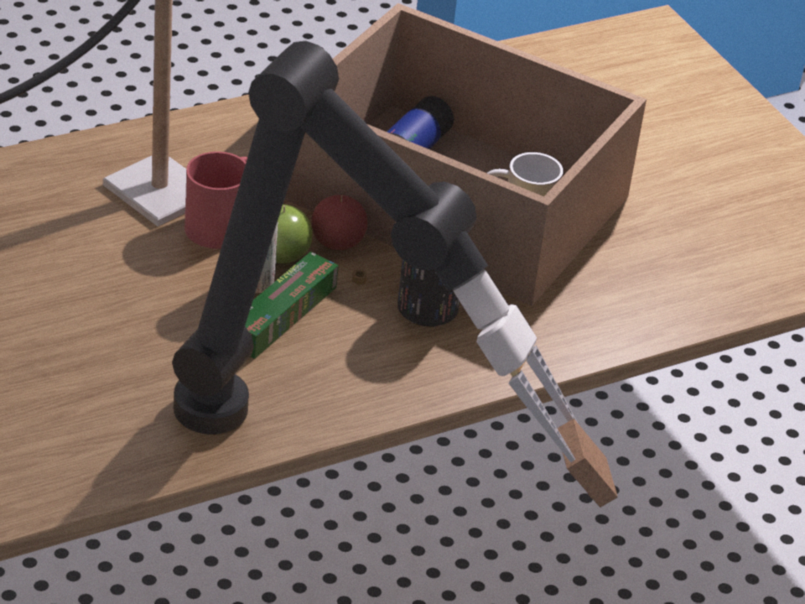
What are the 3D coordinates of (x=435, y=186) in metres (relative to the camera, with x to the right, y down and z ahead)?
(0.037, -0.130, 2.510)

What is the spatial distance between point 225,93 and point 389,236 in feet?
5.186

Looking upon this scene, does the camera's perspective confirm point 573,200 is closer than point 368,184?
No

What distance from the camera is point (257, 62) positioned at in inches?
183.18

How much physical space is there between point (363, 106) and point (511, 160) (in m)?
0.258

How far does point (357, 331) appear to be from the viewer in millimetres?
2912

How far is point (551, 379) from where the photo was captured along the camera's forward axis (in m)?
2.575

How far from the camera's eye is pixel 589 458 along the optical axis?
98.01 inches

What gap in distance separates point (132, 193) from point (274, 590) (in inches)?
30.31

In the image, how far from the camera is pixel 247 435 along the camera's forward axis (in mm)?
2742

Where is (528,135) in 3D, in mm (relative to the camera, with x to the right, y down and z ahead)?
(182, -240, 3208)

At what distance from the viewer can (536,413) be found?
8.028 ft

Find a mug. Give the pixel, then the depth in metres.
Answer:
(211, 195), 2.963 metres

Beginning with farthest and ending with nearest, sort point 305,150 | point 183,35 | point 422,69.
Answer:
1. point 183,35
2. point 422,69
3. point 305,150

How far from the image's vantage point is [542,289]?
299.9 cm

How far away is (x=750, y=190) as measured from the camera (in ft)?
10.598

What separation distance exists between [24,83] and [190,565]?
102.7 centimetres

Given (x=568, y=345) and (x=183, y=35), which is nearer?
(x=568, y=345)
